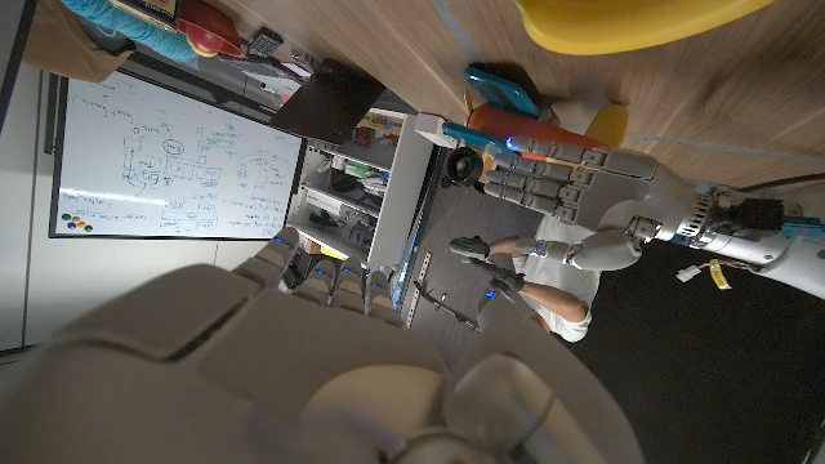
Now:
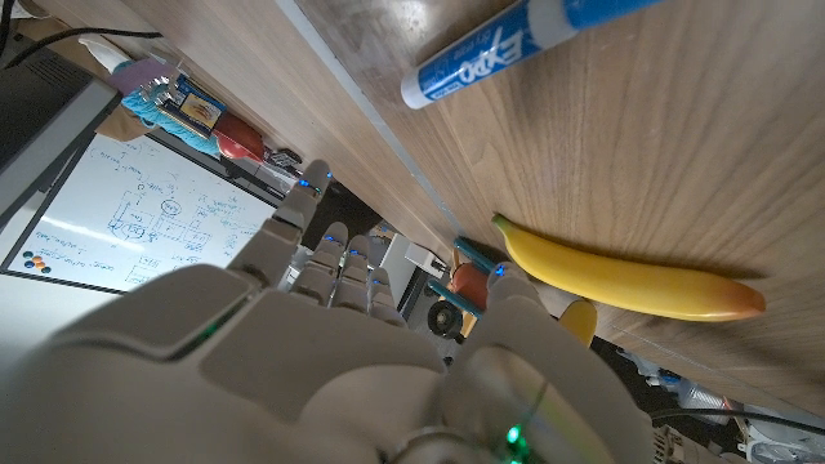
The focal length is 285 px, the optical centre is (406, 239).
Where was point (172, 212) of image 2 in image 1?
[175, 151]
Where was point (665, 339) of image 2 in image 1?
[706, 124]
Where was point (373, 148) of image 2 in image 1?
out of view
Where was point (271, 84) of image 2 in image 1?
out of view
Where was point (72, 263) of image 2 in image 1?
[107, 218]
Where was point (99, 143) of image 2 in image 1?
[77, 89]
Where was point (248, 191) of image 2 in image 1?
[241, 115]
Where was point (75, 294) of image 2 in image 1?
[122, 246]
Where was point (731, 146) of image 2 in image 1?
out of view
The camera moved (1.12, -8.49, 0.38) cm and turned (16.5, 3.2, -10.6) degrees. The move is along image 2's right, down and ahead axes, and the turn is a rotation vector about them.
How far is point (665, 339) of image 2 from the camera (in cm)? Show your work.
Match in image 1: (706, 124)
Lens distortion: small, but non-square pixels can throw off triangulation
Estimated depth ≈ 40.3 cm
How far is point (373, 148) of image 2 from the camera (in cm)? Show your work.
Match in image 1: out of view, so can't triangulate
Estimated depth ≈ 30.5 cm
